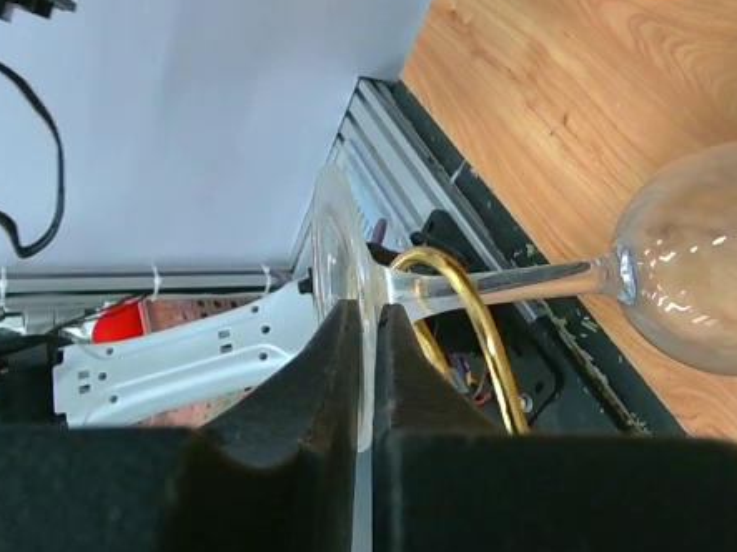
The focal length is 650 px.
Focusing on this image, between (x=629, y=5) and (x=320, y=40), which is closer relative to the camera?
(x=629, y=5)

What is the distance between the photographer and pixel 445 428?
3.15 inches

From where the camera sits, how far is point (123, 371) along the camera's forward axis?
45.4cm

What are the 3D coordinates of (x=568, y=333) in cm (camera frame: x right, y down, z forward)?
(14.8, 4.2, 47.7)

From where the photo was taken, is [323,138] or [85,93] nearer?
[85,93]

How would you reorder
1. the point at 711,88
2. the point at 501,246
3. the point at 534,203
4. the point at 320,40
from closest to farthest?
the point at 711,88 < the point at 534,203 < the point at 501,246 < the point at 320,40

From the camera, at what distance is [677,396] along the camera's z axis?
1.260 ft

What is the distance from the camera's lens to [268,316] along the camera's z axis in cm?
45.1

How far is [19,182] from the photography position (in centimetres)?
64.1

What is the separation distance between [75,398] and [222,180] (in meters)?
0.341

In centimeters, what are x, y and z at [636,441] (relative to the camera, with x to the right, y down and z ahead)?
(1.4, 0.9, 3.4)

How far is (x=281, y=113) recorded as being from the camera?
698mm

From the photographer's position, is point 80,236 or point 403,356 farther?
point 80,236

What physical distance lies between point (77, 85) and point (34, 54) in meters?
0.045

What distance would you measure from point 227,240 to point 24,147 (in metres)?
0.251

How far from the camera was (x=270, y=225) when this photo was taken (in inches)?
31.82

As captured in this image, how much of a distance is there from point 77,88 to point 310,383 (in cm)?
59.1

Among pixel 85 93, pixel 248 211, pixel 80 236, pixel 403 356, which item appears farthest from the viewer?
pixel 248 211

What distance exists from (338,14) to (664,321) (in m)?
0.554

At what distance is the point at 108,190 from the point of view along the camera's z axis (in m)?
0.685

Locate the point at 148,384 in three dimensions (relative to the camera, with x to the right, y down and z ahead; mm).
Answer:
(-148, 73, 448)

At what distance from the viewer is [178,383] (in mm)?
449

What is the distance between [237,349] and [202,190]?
0.334 metres
